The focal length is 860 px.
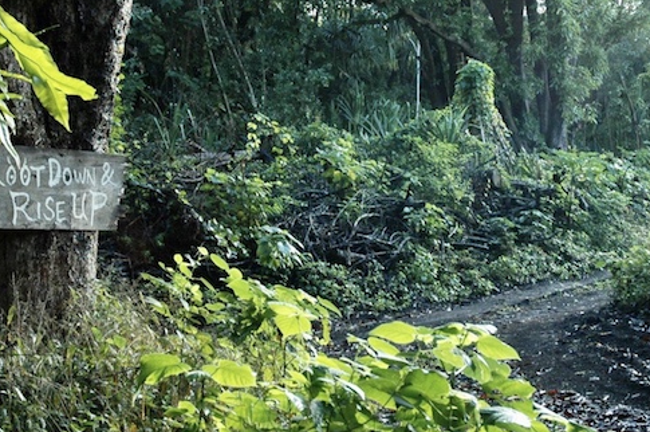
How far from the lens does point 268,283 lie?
305 inches

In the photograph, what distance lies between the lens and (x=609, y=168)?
15032mm

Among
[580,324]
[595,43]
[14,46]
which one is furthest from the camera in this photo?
[595,43]

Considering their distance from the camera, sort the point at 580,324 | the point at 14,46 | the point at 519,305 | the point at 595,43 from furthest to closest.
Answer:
the point at 595,43 → the point at 519,305 → the point at 580,324 → the point at 14,46

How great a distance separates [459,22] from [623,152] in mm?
4596

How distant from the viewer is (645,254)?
7.51 metres

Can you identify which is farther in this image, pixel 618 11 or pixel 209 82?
pixel 618 11

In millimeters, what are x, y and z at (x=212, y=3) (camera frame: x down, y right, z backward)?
(-3342, -1771, -13341)

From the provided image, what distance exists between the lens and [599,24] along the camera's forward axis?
661 inches

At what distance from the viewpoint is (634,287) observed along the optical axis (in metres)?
7.25

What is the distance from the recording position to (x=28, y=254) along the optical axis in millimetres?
3131

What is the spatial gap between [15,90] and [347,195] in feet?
21.9

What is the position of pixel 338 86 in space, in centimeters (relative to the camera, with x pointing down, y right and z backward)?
(-237, 24, -1571)

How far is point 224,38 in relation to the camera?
534 inches

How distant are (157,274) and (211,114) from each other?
5.68 metres

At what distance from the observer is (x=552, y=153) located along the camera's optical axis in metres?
15.9

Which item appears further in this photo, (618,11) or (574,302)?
(618,11)

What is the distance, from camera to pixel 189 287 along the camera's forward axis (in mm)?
3908

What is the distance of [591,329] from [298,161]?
4056 mm

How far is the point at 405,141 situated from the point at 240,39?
4255 mm

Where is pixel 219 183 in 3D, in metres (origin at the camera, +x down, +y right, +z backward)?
(-0.28, -0.91, -7.39)

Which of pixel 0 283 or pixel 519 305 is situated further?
pixel 519 305

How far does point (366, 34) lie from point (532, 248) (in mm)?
6536
